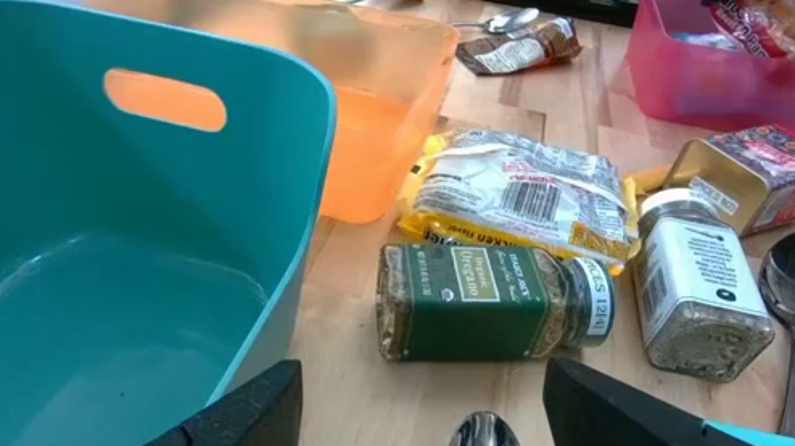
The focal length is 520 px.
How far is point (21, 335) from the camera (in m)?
0.242
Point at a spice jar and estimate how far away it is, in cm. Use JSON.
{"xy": [705, 324], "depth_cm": 24.0}
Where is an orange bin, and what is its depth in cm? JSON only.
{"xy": [380, 50], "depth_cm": 42.1}
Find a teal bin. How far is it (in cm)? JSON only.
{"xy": [87, 229], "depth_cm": 28.3}
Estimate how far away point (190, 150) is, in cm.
24.6
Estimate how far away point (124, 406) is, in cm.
22.3
